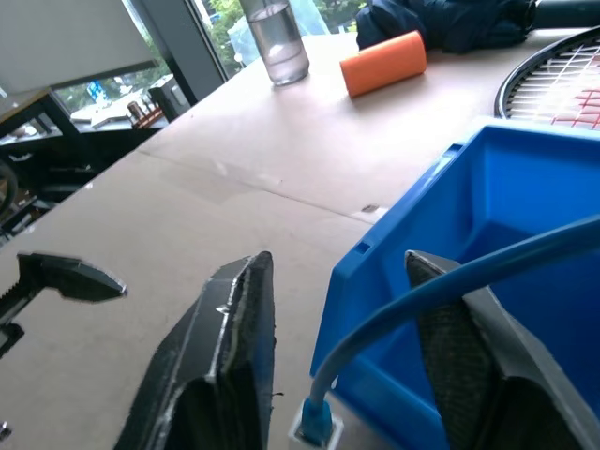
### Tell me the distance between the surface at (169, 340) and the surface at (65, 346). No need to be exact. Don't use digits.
thirty-three centimetres

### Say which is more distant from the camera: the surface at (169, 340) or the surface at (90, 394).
the surface at (90, 394)

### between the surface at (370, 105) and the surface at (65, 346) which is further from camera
the surface at (370, 105)

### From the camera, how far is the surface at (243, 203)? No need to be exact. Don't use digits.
forty-one centimetres

